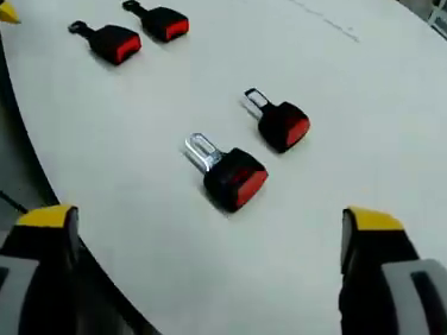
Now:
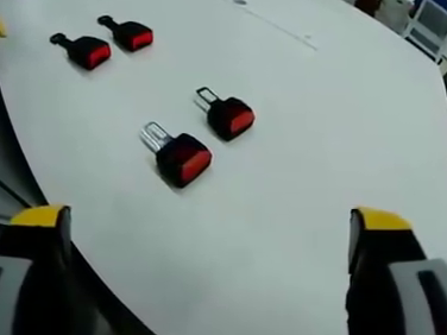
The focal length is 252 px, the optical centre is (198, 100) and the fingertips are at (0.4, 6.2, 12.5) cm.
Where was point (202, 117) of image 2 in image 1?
[251, 123]
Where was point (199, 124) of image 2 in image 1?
[247, 131]
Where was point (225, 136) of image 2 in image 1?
[279, 147]
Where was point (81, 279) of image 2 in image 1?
[103, 291]
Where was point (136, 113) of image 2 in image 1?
[175, 119]
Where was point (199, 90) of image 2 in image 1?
[247, 92]
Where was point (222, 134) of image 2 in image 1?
[276, 146]
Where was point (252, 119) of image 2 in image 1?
[308, 127]
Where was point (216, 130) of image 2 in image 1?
[269, 140]
